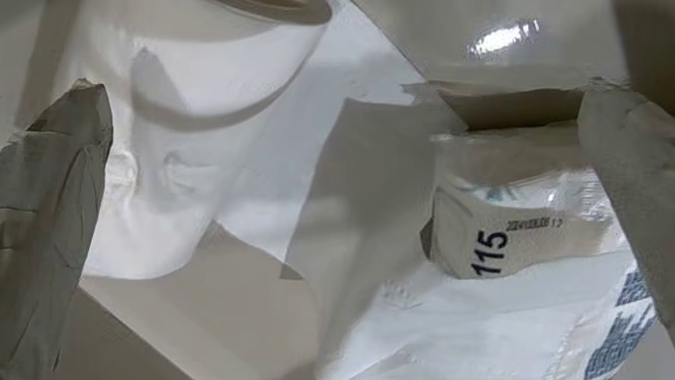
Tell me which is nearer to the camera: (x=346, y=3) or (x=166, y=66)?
(x=166, y=66)

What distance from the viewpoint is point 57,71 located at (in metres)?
0.206

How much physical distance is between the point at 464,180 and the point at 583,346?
0.311 ft

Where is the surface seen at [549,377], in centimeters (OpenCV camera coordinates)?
(8.5, 7.5, 27.1)

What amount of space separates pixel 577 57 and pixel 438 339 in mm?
114

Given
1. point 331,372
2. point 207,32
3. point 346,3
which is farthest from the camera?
point 331,372

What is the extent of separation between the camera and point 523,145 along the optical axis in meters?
0.222

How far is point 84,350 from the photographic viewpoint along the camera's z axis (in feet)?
0.865

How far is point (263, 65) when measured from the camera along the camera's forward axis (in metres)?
0.165

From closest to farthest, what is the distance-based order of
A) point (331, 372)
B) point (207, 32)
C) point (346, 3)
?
point (207, 32) < point (346, 3) < point (331, 372)

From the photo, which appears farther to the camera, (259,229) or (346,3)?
(259,229)

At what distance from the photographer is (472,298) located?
0.237 m

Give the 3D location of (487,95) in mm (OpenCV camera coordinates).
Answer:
(53, -34, 233)

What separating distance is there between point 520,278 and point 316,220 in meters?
0.082

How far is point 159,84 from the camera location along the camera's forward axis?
6.36 inches

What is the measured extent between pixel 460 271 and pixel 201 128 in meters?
0.111

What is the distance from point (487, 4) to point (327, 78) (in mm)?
58

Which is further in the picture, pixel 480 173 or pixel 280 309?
pixel 280 309

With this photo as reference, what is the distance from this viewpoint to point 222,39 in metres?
0.154

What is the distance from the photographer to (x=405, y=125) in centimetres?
23.8

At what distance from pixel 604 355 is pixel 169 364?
0.645 feet

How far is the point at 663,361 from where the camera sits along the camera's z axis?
367 millimetres

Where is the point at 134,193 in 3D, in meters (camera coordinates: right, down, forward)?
(-0.059, 0.001, 0.181)
